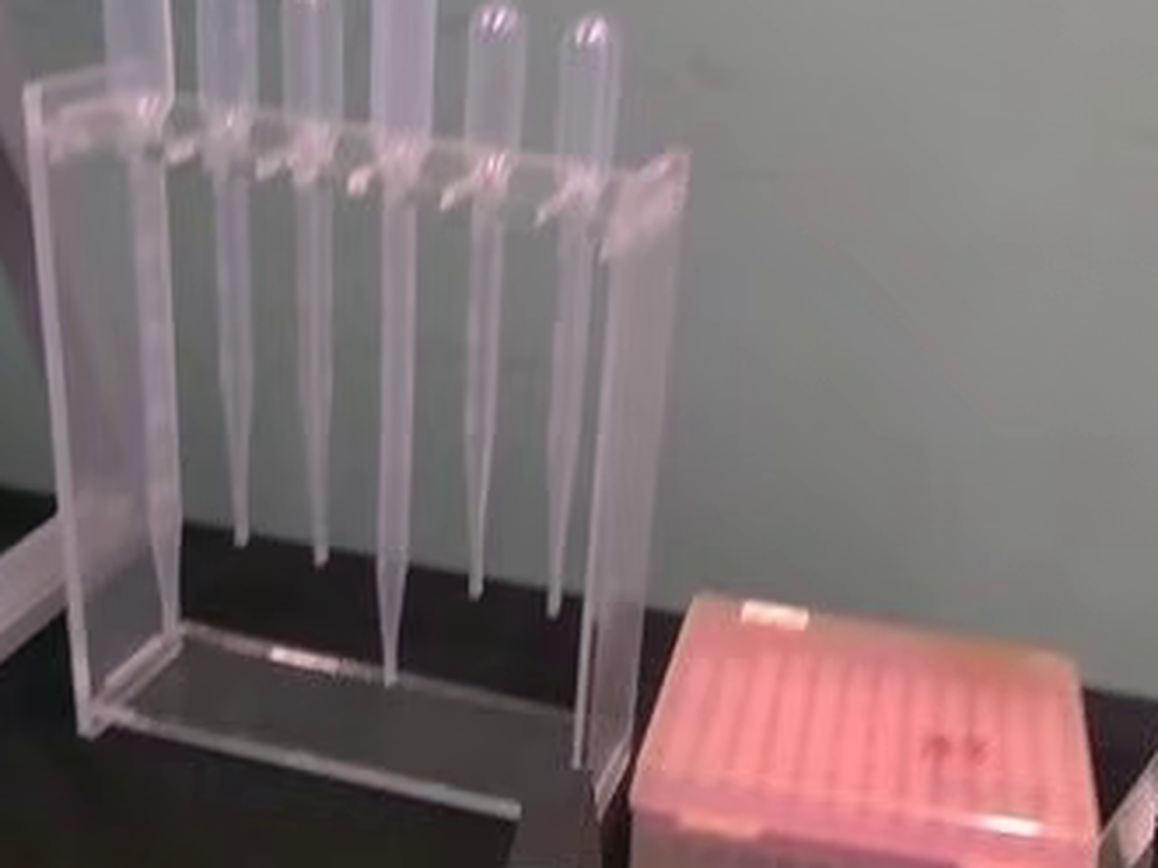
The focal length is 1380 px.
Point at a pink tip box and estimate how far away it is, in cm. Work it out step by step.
Position in the image: (865, 796)
Edge pixels: (643, 755), (1097, 835)
Size in the image = √((1097 - 643)² + (835 - 755)²) = 461 px
Physical size ≈ 11.4 cm
Depth = focal length × physical size / size in the image = 1380 × 11.4 / 461 = 34.1 cm
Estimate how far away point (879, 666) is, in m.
0.39
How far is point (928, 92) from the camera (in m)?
0.71
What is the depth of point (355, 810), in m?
0.38
